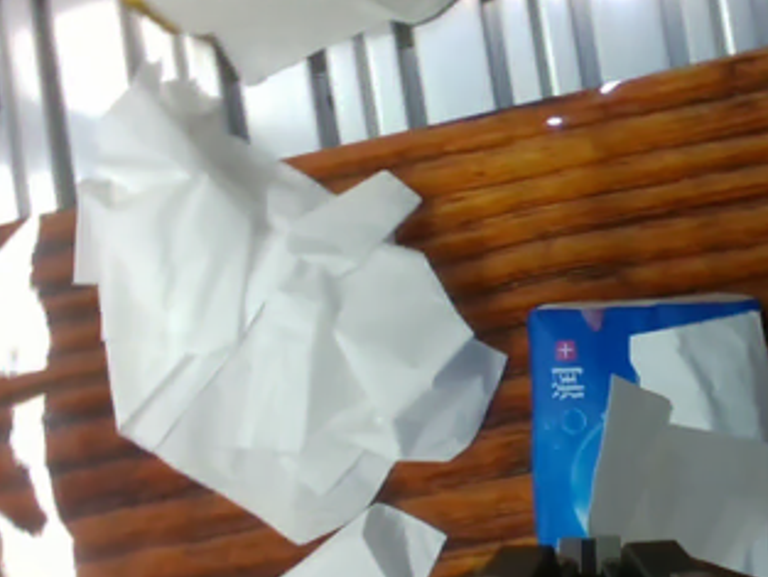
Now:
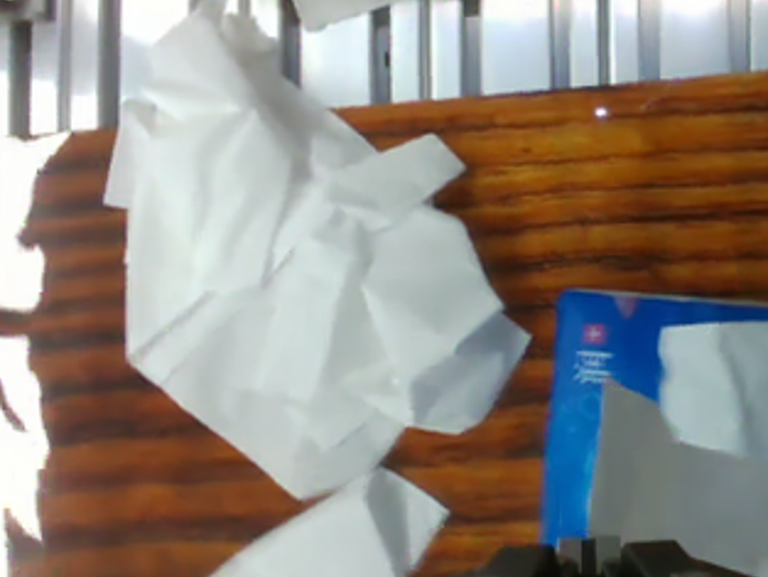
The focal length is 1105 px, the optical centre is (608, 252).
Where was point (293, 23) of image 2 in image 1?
[232, 80]
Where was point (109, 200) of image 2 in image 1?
[78, 279]
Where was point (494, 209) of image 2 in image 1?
[456, 237]
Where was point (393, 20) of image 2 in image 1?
[331, 63]
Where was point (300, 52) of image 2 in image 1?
[244, 108]
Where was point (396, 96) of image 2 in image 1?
[344, 138]
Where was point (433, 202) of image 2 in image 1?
[393, 238]
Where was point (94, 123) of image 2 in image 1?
[54, 206]
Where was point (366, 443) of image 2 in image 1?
[360, 481]
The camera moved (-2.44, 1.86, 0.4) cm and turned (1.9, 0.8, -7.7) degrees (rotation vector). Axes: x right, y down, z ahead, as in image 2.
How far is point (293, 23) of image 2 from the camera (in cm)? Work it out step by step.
Match in image 1: (232, 80)
Lens distortion: small
Corrected for the turn = (232, 80) rotated by (-1.9, -0.8, 7.7) degrees = (241, 67)
Disparity in x = 241 − 293 = -52 px
Pixels from centre = 241 − 608 = -367 px
Depth = (focal length × move right − pixels from centre × move ahead) ÷ disparity = (1105 × (-2.44) − (-367) × 0.4) ÷ (-52) = (-2696.2 − (-146.8)) ÷ (-52) = -2549.4 ÷ (-52) = 49.0 cm
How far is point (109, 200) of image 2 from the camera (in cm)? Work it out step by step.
Match in image 1: (78, 279)
Lens distortion: small
Corrected for the turn = (78, 279) rotated by (-1.9, -0.8, 7.7) degrees = (57, 243)
Disparity in x = 57 − 109 = -52 px
Pixels from centre = 57 − 608 = -551 px
Depth = (focal length × move right − pixels from centre × move ahead) ÷ disparity = (1105 × (-2.44) − (-551) × 0.4) ÷ (-52) = (-2696.2 − (-220.4)) ÷ (-52) = -2475.8 ÷ (-52) = 47.6 cm
